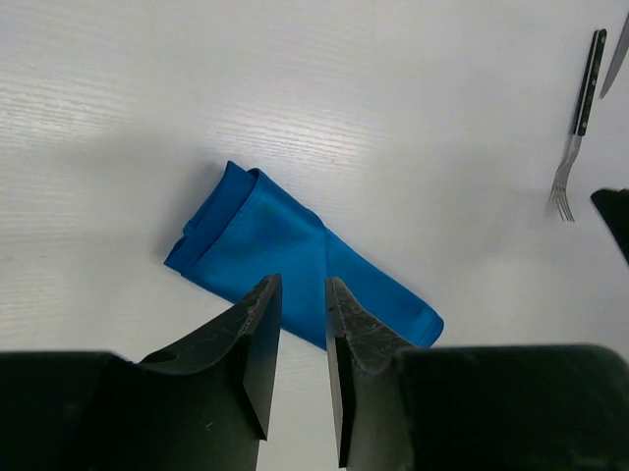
[request] How far should the hand move laterally to line up with the blue napkin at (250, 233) in centimeters?
[reply] left: 3.9
[request] How far away along the pointing direction is the blue napkin from the gripper fingertips in centimeters? Leave out the unit.
[reply] 8.5
